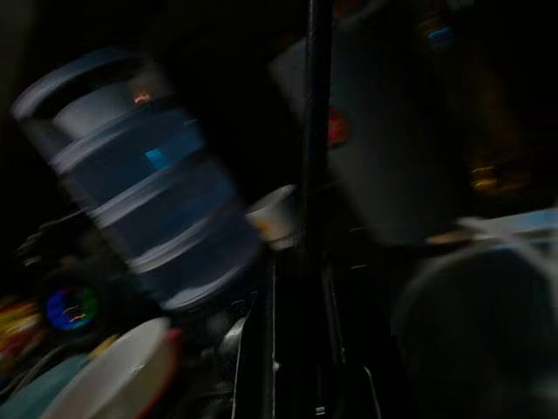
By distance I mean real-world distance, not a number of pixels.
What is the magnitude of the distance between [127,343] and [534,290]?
45.5 centimetres

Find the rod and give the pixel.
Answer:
[313,131]

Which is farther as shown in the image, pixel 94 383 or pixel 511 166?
pixel 94 383

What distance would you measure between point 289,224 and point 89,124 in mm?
360

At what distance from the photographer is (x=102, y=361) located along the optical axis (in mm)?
458

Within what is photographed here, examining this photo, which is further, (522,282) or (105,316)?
(105,316)

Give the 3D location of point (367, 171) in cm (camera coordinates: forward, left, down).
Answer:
(36.6, -9.2, -3.2)

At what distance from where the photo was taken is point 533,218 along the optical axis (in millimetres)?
331

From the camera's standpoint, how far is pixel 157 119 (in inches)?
23.31

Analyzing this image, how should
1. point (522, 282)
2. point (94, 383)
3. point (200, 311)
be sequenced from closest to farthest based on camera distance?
point (522, 282) < point (94, 383) < point (200, 311)

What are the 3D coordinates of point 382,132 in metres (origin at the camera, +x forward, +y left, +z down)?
(0.344, -0.101, -0.068)

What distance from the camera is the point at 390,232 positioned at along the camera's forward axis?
1.276 ft

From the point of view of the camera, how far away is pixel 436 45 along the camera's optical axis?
0.332 metres

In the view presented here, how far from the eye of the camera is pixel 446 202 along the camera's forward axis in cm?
36.7

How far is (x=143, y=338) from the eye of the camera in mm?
422

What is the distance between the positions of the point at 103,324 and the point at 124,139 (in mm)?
327

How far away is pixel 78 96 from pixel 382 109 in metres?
0.484

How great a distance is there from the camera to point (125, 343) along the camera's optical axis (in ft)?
1.451
